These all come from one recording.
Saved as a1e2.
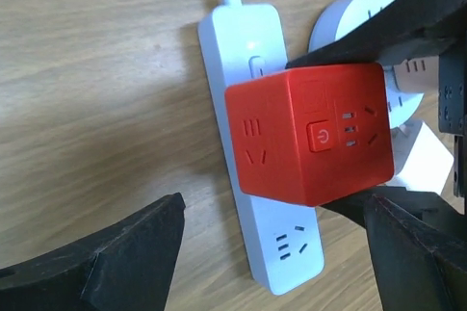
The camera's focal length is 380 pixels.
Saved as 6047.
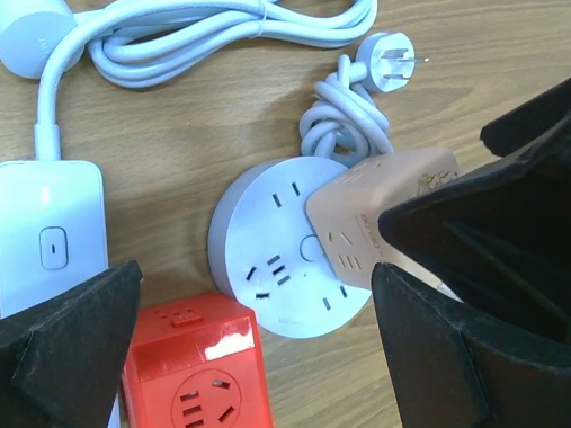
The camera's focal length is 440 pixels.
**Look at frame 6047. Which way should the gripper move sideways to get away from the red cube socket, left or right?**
Right.

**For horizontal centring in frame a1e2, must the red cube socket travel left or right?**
Left.

